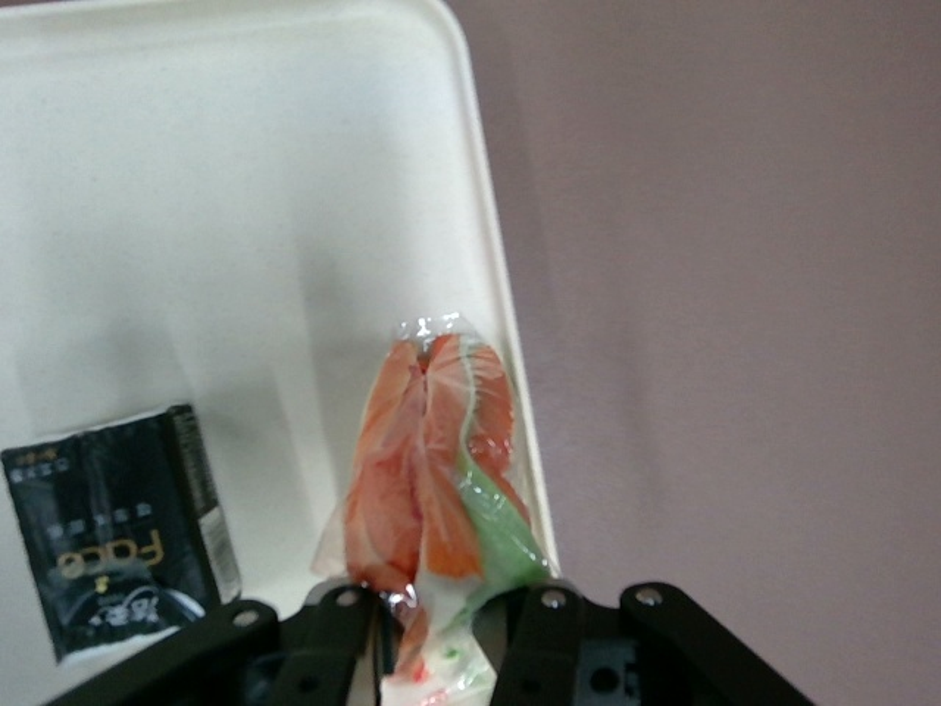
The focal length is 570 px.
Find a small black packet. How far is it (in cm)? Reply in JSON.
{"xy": [122, 522], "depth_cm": 17.7}
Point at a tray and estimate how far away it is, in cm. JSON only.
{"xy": [246, 184], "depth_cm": 20.7}
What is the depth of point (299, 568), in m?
0.212
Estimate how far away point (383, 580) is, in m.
0.119
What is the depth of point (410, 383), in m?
0.163
